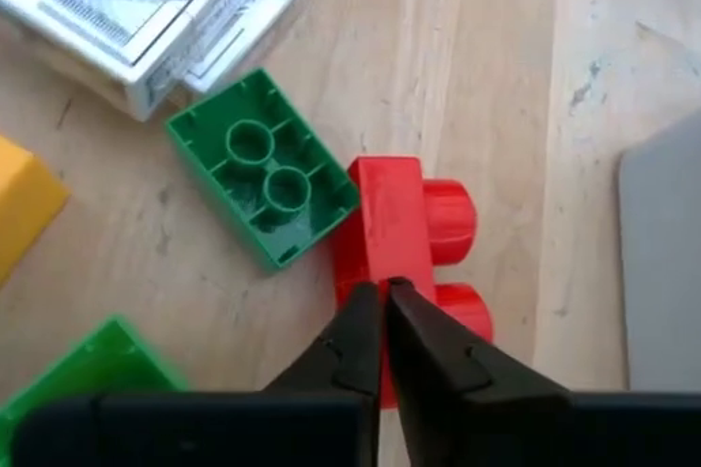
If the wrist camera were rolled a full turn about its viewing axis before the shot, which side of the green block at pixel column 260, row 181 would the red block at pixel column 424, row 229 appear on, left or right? right
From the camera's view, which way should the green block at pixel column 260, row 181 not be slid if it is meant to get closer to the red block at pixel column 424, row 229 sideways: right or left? left
